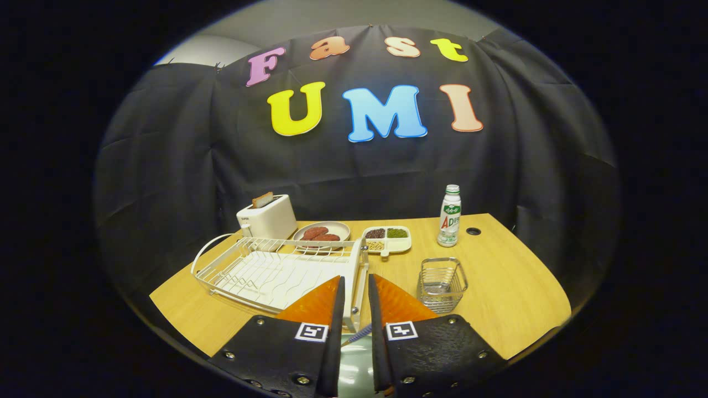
The distance between the camera and the divided snack tray at 388,239 comes out to 55 centimetres.
The distance between the camera and the bottle at 451,215 comes out to 44 centimetres.
Relative to the camera, the toaster at 268,216 sits at a depth of 53 centimetres.
Between the point at 446,231 and the point at 243,203, the one closer to the camera is the point at 446,231.
Depth comparison of the point at 377,85 and the point at 416,319: the farther is the point at 377,85.
Measured from the camera, the closer of the point at 307,284 and the point at 297,268 is the point at 307,284.
The distance between the camera and the point at 358,200 comes out to 84 centimetres.
